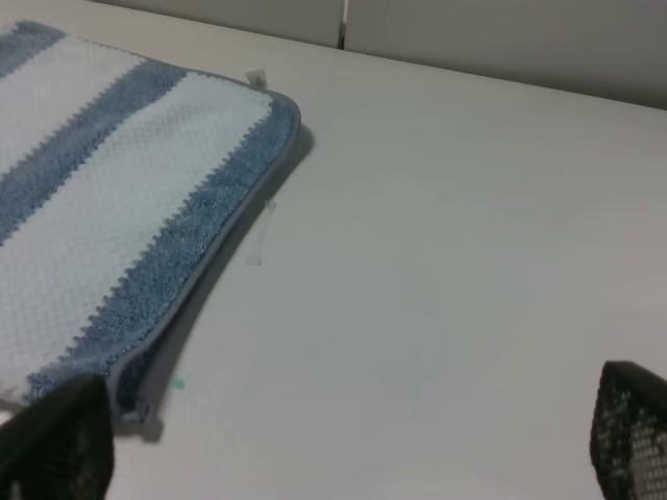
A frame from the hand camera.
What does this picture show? A blue and white striped cloth lies on a white surface, with dark gripper fingers at the two lower corners.
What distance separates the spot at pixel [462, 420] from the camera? 0.405 meters
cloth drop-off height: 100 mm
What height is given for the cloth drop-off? 100 mm
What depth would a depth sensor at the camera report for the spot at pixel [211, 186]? 0.498 meters
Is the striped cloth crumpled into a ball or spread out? Spread out
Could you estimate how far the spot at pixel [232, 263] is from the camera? 0.471 meters
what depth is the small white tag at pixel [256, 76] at 0.608 meters
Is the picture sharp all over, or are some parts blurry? Some parts are blurry
